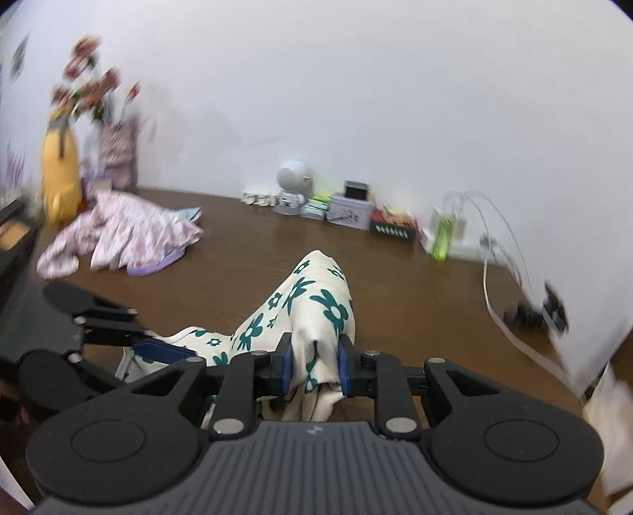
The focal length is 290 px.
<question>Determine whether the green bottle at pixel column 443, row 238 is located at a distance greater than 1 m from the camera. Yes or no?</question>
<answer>No.</answer>
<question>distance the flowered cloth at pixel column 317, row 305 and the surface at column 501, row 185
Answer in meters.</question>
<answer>~0.638 m.</answer>
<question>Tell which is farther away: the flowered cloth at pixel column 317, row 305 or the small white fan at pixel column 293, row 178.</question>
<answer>The small white fan.</answer>
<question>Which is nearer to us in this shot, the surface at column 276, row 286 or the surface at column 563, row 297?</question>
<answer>The surface at column 276, row 286.</answer>
